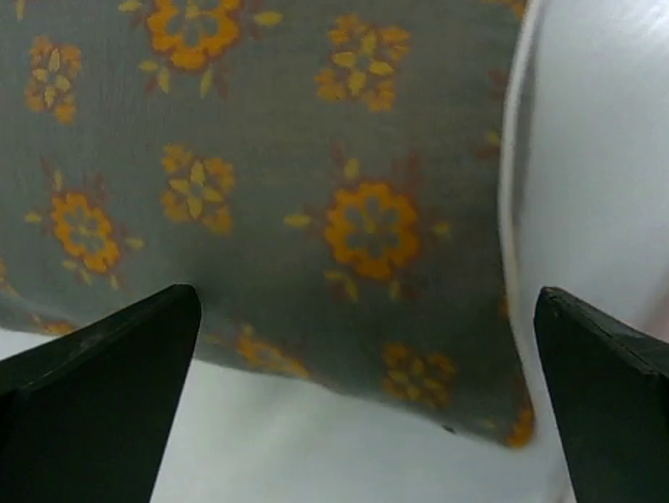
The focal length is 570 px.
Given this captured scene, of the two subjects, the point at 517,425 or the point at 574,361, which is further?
the point at 517,425

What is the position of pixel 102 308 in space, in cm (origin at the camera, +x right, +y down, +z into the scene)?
(-7.3, 1.7, 18.0)

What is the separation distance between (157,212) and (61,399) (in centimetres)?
6.6

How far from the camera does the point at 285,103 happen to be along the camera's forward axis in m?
0.132

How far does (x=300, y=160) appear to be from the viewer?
0.135 metres

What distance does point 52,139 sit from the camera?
156mm

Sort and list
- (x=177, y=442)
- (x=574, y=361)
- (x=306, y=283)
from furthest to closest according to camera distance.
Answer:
(x=177, y=442) > (x=306, y=283) > (x=574, y=361)

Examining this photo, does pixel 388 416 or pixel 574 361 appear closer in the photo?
pixel 574 361

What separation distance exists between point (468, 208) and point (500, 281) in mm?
22

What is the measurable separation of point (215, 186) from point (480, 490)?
0.146 meters

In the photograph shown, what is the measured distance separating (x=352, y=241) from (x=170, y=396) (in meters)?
0.056

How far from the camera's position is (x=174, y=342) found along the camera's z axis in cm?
14.0

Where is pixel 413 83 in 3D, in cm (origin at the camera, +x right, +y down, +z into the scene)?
(1.8, -3.9, 12.9)

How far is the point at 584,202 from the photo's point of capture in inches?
6.28

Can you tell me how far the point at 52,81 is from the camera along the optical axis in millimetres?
152

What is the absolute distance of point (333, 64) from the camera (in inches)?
5.09

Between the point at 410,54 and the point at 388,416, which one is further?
the point at 388,416

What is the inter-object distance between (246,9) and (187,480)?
8.89 inches

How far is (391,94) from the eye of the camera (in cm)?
12.9

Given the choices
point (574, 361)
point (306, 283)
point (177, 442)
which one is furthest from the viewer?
point (177, 442)

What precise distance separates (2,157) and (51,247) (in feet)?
0.094

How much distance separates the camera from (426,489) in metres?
0.214

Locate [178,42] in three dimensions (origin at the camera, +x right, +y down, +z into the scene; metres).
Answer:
(-0.038, -0.050, 0.135)
